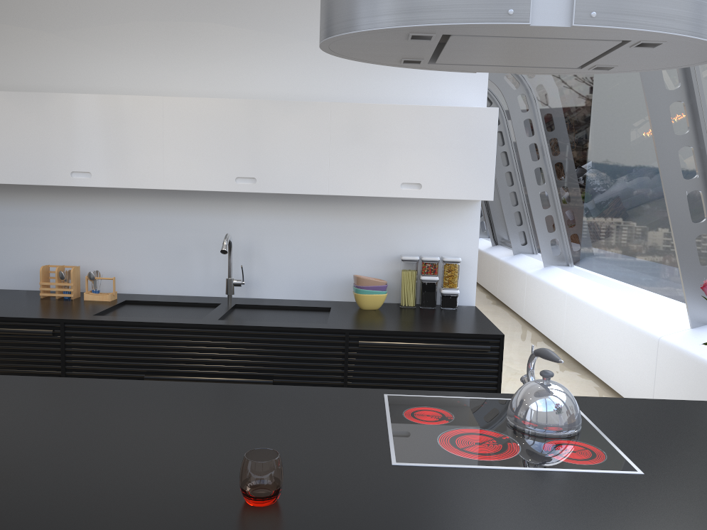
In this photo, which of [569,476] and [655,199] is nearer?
[569,476]

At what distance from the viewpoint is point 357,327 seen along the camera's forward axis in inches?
127

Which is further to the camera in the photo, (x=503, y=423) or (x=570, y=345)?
(x=570, y=345)

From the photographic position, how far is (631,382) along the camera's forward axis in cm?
468

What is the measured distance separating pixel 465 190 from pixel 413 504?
2.40 metres

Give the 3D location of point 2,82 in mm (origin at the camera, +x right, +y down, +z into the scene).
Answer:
(-2141, -1112, 3850)

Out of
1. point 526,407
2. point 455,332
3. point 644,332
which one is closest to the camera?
point 526,407

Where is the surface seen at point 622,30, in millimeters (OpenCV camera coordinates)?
(633, -550, 1481)

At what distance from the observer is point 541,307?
23.1 ft

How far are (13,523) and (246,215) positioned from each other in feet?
9.14

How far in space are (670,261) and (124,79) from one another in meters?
4.24

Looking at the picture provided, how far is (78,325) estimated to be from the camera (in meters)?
3.19

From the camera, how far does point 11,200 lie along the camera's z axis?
393 centimetres

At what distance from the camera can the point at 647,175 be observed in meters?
5.03

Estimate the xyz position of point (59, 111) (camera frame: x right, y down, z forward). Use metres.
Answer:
(-1.65, -0.86, 3.53)

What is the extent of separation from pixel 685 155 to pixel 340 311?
2.70 meters

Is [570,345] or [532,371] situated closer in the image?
[532,371]

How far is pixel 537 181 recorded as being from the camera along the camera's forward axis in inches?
323

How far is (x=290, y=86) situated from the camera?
12.6ft

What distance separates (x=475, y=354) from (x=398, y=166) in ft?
3.69

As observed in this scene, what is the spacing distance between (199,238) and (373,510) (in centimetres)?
285

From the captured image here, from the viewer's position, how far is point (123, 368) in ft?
10.5

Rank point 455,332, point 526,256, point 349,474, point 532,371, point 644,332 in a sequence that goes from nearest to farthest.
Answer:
point 349,474, point 532,371, point 455,332, point 644,332, point 526,256
